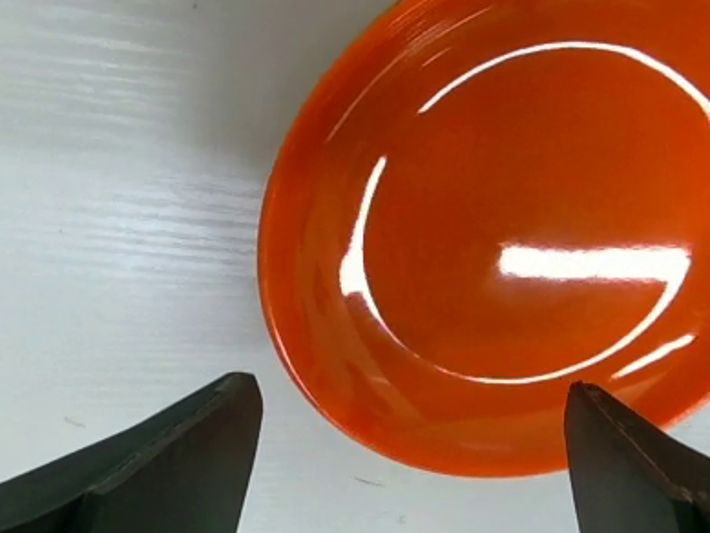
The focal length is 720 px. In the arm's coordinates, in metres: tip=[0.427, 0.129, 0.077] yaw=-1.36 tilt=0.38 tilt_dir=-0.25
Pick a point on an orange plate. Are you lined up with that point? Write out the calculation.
Orange plate: pixel (559, 177)
Where the gripper would land: (381, 272)
Offset right in the picture ~ 0.048 m
Offset up in the picture ~ 0.023 m
Picture right, in the arm's axes = (cos(yaw), sin(yaw)) = (cos(-1.36), sin(-1.36)) = (0.209, -0.978)
Picture up, in the arm's axes = (-sin(yaw), cos(yaw)) = (0.978, 0.209)
Move = offset right * picture right + offset up * picture up = 0.048 * (0.209, -0.978) + 0.023 * (0.978, 0.209) = (0.033, -0.042) m
New position = tip + move = (0.427, 0.129) + (0.033, -0.042) = (0.460, 0.087) m
Length of the move = sqrt(0.033**2 + (-0.042)**2) = 0.053 m
Lined up (within 0.02 m)? 0.053 >= 0.02, so no
